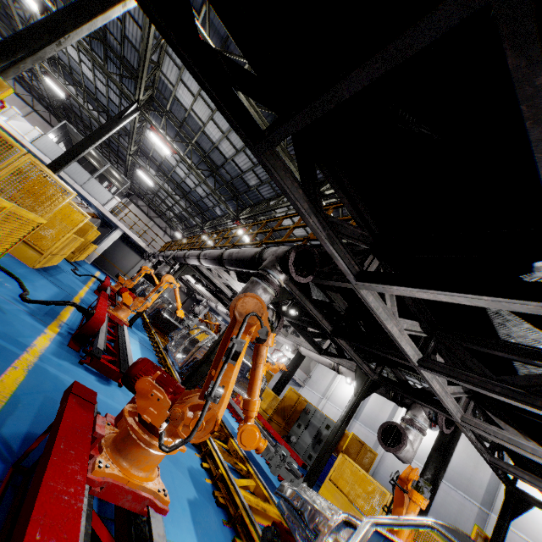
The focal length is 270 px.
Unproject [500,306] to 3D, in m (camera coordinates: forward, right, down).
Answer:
(2.23, 1.89, 0.30)

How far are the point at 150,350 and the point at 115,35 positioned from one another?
14048 millimetres

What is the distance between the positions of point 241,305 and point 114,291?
563 inches

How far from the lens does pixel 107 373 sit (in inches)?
197

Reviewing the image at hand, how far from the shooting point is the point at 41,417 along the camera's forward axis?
2.96 metres

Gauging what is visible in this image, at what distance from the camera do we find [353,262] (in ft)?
11.3

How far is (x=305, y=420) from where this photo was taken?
13.0 metres

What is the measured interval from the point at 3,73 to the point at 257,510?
9.88m

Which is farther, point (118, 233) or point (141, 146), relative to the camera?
point (118, 233)

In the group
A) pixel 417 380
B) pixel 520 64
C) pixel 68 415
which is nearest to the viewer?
pixel 520 64

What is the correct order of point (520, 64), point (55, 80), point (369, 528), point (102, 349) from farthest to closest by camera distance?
point (55, 80), point (102, 349), point (369, 528), point (520, 64)

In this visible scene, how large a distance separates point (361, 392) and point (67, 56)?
24.2 metres

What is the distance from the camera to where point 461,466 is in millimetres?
19688

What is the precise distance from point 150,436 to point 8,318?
12.4ft

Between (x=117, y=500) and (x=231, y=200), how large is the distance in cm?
1721

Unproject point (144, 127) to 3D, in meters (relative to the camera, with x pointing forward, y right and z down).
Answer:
(17.41, -8.13, -9.22)

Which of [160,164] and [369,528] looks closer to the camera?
[369,528]

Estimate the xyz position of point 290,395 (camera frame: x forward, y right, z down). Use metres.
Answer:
(13.34, 0.94, 6.11)

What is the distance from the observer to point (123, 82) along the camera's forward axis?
1509 centimetres

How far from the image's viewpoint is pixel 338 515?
2.91 m

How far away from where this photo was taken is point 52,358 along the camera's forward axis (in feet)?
14.1

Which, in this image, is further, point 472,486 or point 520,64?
point 472,486

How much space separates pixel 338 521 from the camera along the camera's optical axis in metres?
2.87
